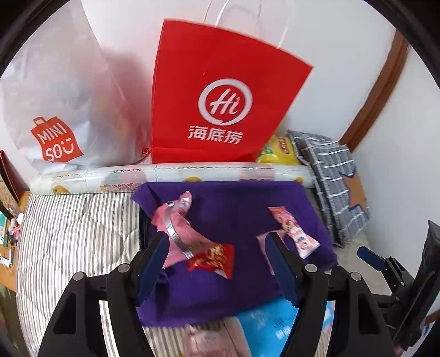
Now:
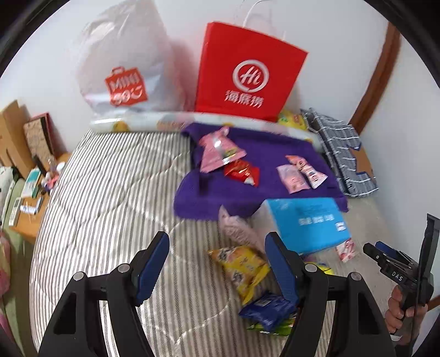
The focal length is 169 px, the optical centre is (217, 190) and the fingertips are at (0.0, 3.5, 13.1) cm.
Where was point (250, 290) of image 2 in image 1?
out of view
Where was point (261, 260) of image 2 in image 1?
out of view
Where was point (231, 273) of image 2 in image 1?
out of view
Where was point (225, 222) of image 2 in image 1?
[192, 346]
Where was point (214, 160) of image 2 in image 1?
[174, 254]
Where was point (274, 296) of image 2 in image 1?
out of view
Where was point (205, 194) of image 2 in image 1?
[166, 306]
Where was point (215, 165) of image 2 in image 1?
[175, 259]
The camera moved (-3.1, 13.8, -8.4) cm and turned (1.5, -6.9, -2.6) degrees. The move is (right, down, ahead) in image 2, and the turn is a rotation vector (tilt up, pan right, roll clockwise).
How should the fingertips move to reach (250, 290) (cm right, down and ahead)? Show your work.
Match in image 1: out of view, so can't triangulate
Depth by eye ≈ 16.9 cm
Right of the camera ≈ 3.8 cm
Down from the camera ≈ 11.6 cm
From the fingertips = (right, down, depth) − fingertips = (3.8, 11.6, 16.9) − (0.0, 3.5, 13.1) = (3.8, 8.1, 3.8) cm
Between the fingers? no
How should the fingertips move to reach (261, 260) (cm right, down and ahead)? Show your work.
Match in image 1: out of view, so can't triangulate
Depth by eye ≈ 16.2 cm
Right of the camera ≈ 4.6 cm
Down from the camera ≈ 7.3 cm
From the fingertips = (right, down, depth) − fingertips = (4.6, 7.3, 16.2) − (0.0, 3.5, 13.1) = (4.6, 3.8, 3.1) cm
Between the fingers? no
